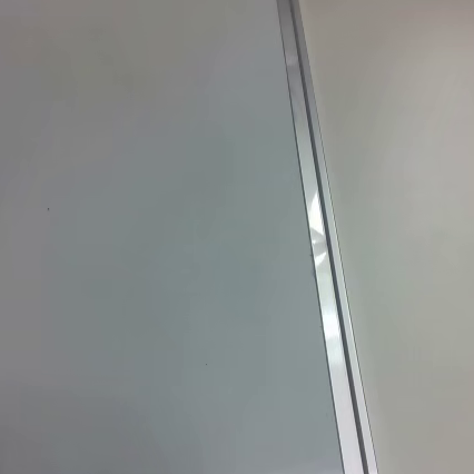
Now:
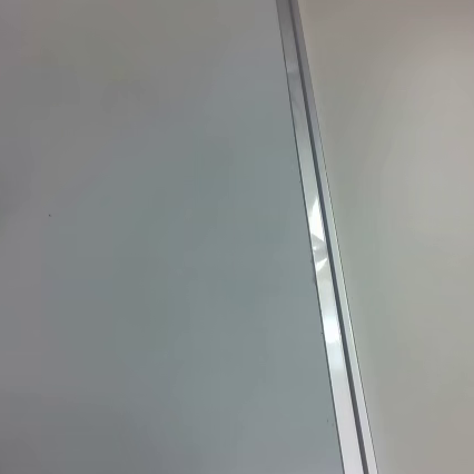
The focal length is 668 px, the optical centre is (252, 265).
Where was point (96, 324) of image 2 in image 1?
[95, 319]
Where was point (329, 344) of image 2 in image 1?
[329, 339]
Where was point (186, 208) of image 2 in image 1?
[185, 203]
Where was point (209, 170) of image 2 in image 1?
[209, 165]
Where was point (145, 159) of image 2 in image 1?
[144, 153]
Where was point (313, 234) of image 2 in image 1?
[312, 227]
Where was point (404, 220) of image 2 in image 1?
[404, 215]
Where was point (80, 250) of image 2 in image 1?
[79, 245]
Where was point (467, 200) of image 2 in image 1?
[467, 195]
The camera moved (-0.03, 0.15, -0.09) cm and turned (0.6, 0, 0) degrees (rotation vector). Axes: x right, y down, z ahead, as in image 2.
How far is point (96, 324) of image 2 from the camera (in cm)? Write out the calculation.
Same point in image 1: (95, 319)
Lens distortion: small
Without the rotation = (95, 319) rotated by (-0.6, 0, 0) degrees = (95, 326)
Disparity in y = 326 − 324 = 2 px, too small to triangulate
Estimated depth ≈ 43.5 cm
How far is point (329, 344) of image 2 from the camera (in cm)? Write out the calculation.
Same point in image 1: (329, 339)
Lens distortion: small
Without the rotation = (329, 339) rotated by (-0.6, 0, 0) degrees = (329, 346)
Disparity in y = 346 − 344 = 2 px, too small to triangulate
Estimated depth ≈ 42.6 cm
